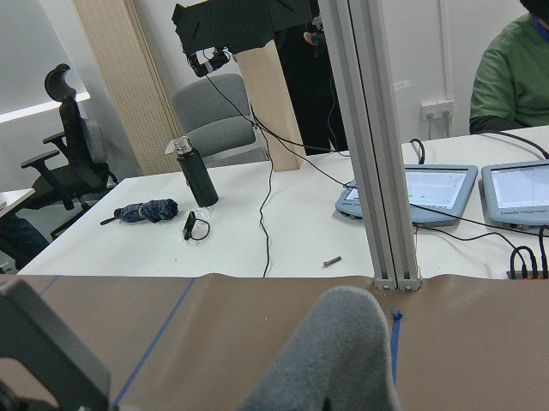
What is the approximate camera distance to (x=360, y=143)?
0.50 m

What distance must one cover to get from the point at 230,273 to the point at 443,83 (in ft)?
6.19

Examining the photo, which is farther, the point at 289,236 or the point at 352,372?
the point at 289,236

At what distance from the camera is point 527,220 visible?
0.77 m

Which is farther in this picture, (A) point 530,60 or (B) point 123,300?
(A) point 530,60

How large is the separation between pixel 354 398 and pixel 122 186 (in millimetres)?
1624

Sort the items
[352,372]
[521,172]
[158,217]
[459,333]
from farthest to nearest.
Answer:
[158,217] > [521,172] > [459,333] > [352,372]

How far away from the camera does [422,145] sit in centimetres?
115.7

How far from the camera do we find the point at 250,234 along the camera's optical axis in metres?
1.07

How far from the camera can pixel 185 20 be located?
110.1 centimetres

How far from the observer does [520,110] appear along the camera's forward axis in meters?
1.27

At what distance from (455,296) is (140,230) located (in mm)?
972

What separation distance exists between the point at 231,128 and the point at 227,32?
4.370ft

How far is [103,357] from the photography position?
68.9 cm

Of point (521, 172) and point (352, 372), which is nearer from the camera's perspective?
point (352, 372)

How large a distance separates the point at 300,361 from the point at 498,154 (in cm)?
107.8

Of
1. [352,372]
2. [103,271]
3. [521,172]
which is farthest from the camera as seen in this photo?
[103,271]

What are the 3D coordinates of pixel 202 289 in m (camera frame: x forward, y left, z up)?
(0.761, 0.141, -0.165)

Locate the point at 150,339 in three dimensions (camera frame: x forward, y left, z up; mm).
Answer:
(694, 219, -237)

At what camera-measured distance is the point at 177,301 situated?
2.485 ft

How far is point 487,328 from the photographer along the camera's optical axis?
0.53 metres

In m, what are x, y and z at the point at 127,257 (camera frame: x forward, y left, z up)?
(1.153, 0.431, -0.155)

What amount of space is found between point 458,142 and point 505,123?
22.2 centimetres
